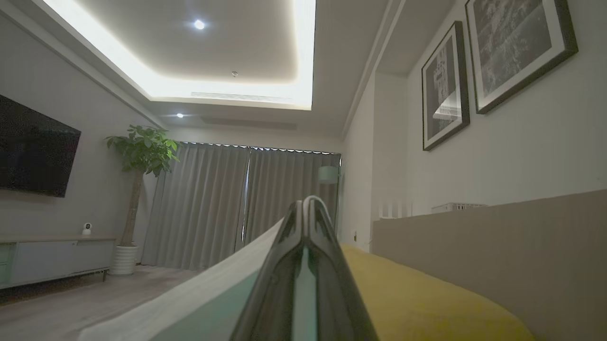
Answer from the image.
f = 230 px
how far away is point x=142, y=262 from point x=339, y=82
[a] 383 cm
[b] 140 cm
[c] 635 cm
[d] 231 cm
a
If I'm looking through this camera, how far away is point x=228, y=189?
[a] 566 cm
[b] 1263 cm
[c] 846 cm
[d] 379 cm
d
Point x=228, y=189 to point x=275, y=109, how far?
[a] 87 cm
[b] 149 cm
b
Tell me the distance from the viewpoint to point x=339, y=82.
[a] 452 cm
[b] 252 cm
b
